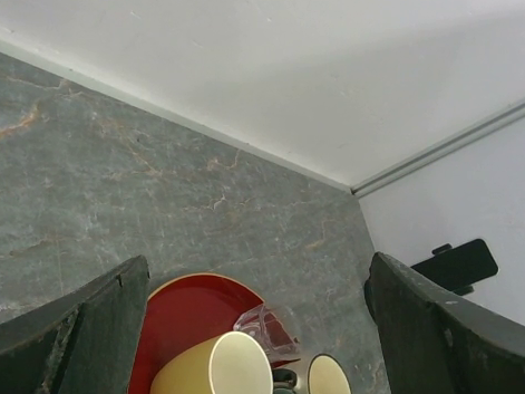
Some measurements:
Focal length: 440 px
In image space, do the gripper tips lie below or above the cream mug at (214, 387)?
above
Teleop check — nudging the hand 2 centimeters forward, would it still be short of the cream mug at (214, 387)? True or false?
true
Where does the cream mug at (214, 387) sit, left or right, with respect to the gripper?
left
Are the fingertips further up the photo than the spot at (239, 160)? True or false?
false
